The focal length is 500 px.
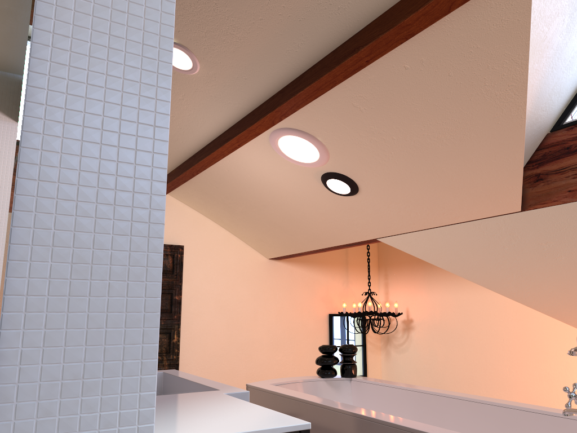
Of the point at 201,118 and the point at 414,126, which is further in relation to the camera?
the point at 201,118

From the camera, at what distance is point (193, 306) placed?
13.8ft

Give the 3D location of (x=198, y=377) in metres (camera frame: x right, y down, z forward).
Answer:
(-0.30, 0.46, 1.64)

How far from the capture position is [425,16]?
169cm

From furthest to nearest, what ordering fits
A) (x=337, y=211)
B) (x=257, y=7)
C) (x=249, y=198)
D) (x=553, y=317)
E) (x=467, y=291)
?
(x=467, y=291) → (x=249, y=198) → (x=337, y=211) → (x=553, y=317) → (x=257, y=7)

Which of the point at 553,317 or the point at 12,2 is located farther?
the point at 553,317

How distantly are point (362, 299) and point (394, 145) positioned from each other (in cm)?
293

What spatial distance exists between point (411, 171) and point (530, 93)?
666 mm

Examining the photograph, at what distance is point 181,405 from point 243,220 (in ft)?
9.86

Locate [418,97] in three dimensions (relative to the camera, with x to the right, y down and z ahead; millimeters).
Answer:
(551, -588, 2120)

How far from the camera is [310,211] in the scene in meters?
3.46

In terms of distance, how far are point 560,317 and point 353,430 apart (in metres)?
1.39

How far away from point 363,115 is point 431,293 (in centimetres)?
275

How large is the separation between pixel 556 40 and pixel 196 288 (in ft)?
10.4

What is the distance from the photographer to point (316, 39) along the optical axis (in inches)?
80.6

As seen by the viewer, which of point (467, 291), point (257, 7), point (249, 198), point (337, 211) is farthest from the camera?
point (467, 291)

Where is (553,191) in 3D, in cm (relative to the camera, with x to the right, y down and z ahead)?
(125, -21, 235)

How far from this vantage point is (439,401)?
2.58 metres

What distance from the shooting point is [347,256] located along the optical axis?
203 inches

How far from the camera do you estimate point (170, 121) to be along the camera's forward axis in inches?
122

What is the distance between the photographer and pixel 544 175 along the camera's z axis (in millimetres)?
2393

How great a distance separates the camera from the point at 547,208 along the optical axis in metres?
2.36

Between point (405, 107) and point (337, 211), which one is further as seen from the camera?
point (337, 211)
